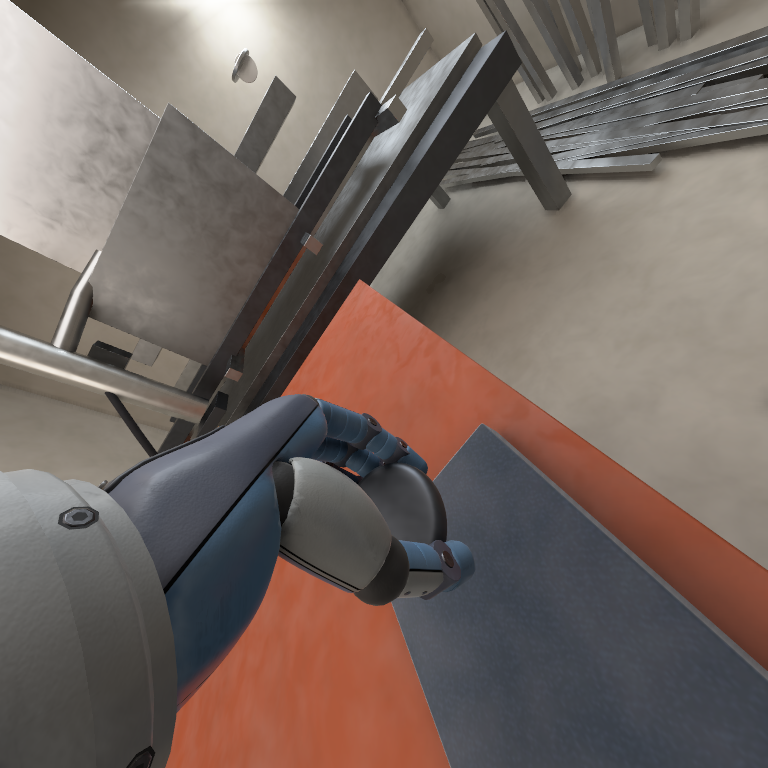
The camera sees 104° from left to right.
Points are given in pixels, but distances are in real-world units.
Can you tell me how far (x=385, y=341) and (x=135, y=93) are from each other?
10.640 ft

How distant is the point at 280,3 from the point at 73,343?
113.58 inches

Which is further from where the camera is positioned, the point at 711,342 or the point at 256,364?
the point at 256,364

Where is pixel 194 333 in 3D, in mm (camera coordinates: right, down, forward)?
(-869, -232, 1376)

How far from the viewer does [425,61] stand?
8.683 feet

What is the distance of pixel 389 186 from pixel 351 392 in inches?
49.56

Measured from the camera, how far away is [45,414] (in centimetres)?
274.4

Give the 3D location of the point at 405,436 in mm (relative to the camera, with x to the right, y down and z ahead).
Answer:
(22, 54, 308)

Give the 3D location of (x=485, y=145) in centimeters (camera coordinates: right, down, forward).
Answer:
(74.9, -176.0, 221.2)

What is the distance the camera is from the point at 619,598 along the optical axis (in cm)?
13.1

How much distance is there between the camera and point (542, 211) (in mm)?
1590

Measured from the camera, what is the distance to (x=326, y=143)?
199.4 cm

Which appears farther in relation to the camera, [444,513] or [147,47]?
[147,47]

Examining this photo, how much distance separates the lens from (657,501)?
0.150m

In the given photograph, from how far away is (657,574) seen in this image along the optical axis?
138mm

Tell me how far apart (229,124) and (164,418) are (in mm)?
2923

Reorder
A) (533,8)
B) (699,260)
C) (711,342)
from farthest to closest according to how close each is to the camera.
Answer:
(533,8), (699,260), (711,342)

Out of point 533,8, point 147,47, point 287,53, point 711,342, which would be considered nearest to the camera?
point 711,342

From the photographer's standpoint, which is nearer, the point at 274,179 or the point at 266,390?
the point at 266,390

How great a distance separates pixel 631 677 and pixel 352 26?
147.53 inches

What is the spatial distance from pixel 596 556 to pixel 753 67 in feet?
6.066

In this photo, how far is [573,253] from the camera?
1.338 m

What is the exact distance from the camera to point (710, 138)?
104.5cm
